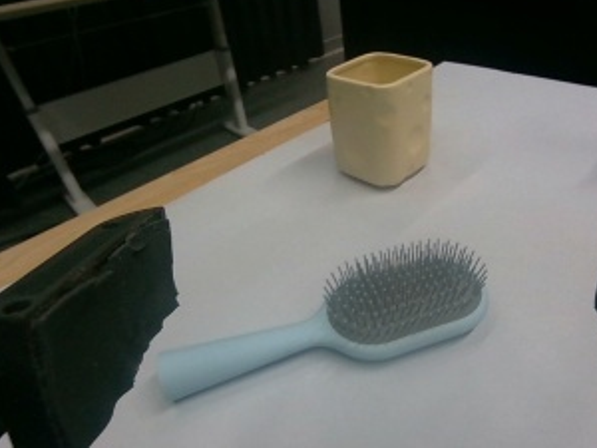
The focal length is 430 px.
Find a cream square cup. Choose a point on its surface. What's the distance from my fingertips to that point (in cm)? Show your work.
Where the fingertips would meet: pixel (381, 238), depth ≈ 11.4 cm
Cream square cup: pixel (383, 116), depth ≈ 39.0 cm
Forward = object depth − fingertip depth = 39.0 − 11.4 = 27.6 cm
Right of the fingertips ≈ 2.5 cm
Down from the fingertips ≈ -9.1 cm
Total distance = √(forward² + right² + down²) = √(27.6² + 2.5² + (-9.1)²) = 29.2 cm
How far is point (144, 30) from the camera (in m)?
1.733
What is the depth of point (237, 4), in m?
2.238
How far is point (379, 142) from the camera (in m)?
0.407
